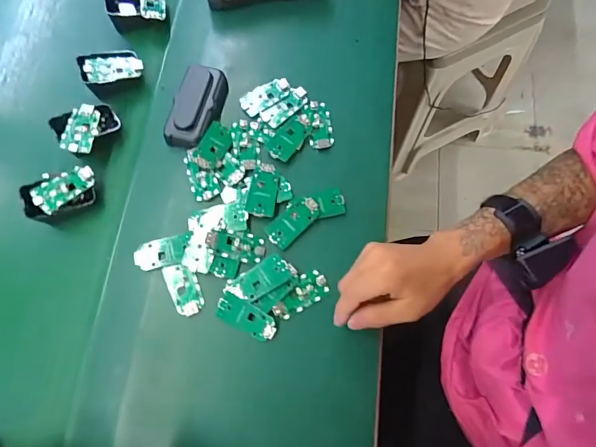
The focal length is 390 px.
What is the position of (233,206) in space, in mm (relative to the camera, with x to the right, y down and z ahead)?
(-72, -18, 433)

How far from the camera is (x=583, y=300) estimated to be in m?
0.339

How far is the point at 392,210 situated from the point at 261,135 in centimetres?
77.6

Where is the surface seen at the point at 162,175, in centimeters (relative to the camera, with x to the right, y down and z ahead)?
(-16.5, -5.8, 47.5)

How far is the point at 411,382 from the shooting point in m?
0.671

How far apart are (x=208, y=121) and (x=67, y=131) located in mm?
157

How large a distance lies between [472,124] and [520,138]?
24.5 centimetres

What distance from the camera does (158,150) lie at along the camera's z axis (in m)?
0.482

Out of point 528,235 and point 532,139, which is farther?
point 532,139

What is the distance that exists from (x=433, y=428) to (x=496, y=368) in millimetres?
209

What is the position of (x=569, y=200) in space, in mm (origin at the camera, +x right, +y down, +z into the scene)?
(275, -23, 402)

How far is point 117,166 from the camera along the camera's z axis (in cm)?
47.9

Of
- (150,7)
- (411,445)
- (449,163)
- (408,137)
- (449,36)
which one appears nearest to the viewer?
(150,7)

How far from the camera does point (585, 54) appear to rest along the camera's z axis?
54.31 inches

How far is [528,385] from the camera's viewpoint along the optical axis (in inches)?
17.26

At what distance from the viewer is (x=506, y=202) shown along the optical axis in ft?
1.363

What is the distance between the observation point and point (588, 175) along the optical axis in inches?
15.72

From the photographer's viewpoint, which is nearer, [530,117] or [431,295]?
[431,295]

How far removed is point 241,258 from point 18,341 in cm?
78.8

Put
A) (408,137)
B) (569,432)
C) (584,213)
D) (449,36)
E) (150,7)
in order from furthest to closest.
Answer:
(408,137), (449,36), (150,7), (584,213), (569,432)

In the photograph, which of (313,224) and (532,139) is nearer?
(313,224)

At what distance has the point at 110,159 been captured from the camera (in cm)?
48.0

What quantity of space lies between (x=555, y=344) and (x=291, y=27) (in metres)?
0.486
